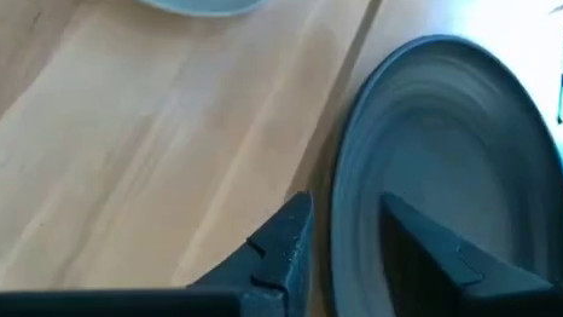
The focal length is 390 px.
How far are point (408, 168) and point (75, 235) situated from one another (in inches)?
7.84

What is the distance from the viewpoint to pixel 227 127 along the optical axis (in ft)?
1.02

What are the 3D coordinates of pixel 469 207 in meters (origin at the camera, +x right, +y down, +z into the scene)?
(0.104, 0.027, 0.211)

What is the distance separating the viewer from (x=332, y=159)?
0.16 meters

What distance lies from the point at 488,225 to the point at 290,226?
18.0 centimetres

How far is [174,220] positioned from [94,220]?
1.94 inches

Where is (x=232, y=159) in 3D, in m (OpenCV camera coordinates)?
(-0.037, 0.000, 0.310)

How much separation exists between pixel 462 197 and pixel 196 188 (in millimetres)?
180

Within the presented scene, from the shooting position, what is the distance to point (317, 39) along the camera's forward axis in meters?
0.37

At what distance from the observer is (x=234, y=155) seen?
0.31 metres

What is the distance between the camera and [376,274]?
0.17 meters

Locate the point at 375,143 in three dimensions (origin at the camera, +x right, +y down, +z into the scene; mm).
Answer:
(43, -7, 178)

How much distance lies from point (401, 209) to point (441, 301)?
1.05 inches

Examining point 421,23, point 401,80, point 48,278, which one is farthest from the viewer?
point 48,278

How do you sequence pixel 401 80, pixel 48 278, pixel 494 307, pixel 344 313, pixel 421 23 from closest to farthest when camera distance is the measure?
pixel 494 307
pixel 344 313
pixel 401 80
pixel 421 23
pixel 48 278

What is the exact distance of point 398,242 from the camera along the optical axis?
87 mm

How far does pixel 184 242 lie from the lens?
282mm

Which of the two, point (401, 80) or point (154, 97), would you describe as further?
point (154, 97)

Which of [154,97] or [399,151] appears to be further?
[154,97]

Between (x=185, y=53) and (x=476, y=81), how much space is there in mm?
206

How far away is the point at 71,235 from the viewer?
247mm

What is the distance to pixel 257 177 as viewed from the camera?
1.047ft
